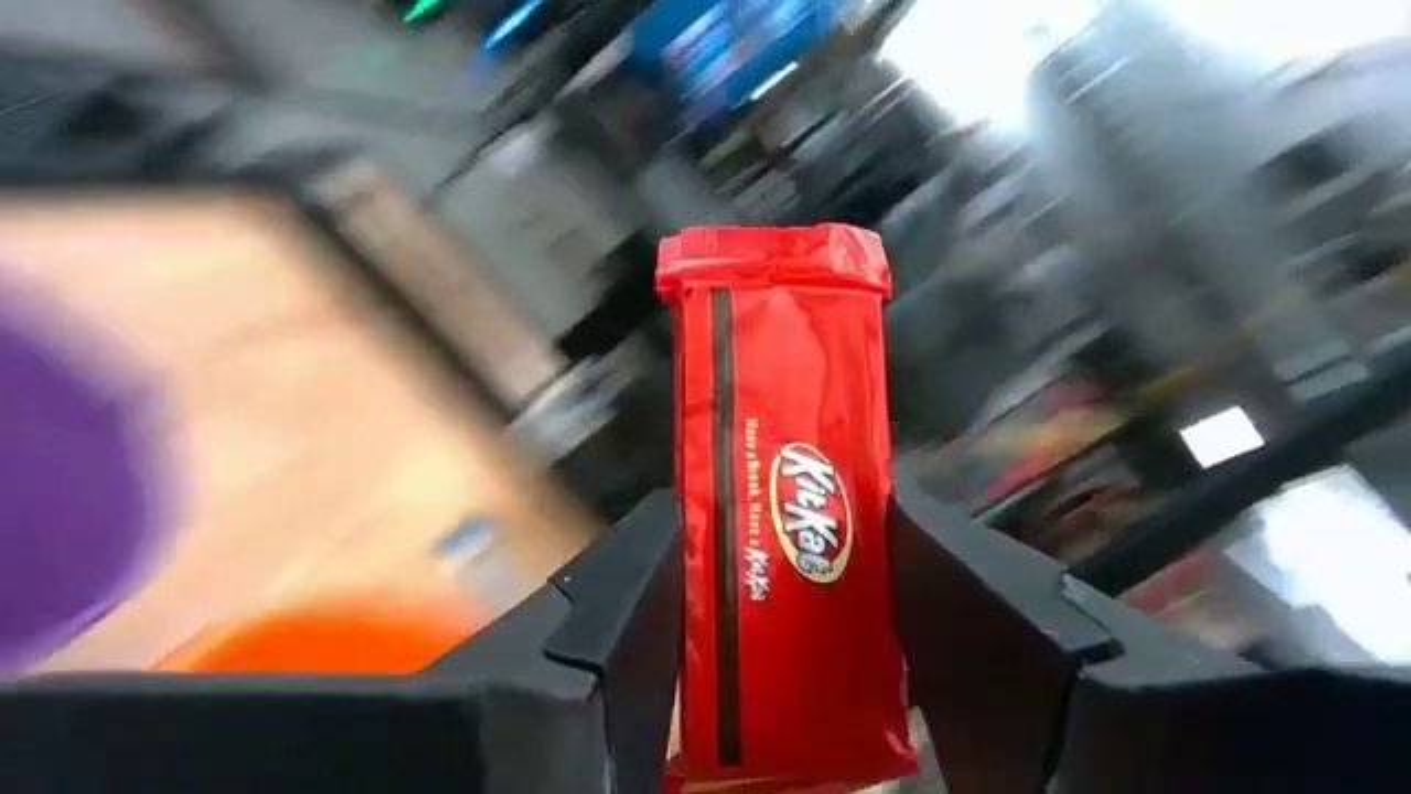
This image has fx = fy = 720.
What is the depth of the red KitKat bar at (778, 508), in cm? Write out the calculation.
Actual size ≈ 3.0 cm
Opposite edges: (679, 511), (888, 505)
Size in pixels = sqrt((888 - 679)^2 + (511 - 505)^2) = 209 px
Depth = focal length * actual size / size in pixels = 720 * 3.0 / 209 = 10.3 cm
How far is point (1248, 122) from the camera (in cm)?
329.5
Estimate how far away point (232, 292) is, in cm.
48.4
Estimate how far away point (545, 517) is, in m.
0.608
